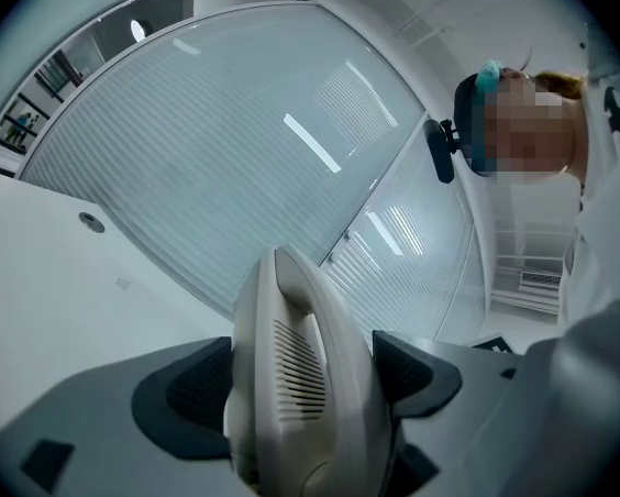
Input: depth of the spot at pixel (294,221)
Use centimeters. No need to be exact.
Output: 46 cm
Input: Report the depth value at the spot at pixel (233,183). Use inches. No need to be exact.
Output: 15 in
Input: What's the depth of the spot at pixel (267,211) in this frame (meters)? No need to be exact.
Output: 0.43 m
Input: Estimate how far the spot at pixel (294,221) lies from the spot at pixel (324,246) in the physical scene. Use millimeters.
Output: 125 mm
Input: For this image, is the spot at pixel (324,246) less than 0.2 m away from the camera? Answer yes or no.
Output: no
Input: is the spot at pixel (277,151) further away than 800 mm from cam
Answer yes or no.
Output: no
